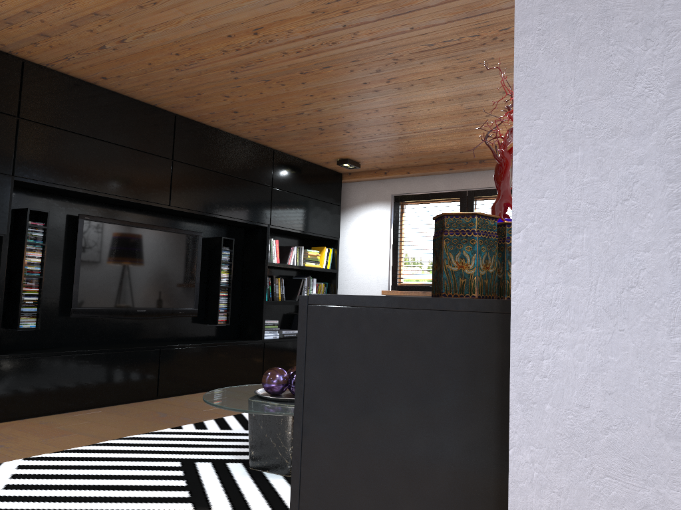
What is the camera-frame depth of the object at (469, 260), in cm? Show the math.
Edges: (465, 212), (465, 297)
Physical span across the view ≈ 13.7 cm
Span in pixels = 297 − 212 = 85 px
Focal length ≈ 590 px
Depth = focal length × physical span / span in pixels = 590 × 13.7 / 85 = 95.1 cm
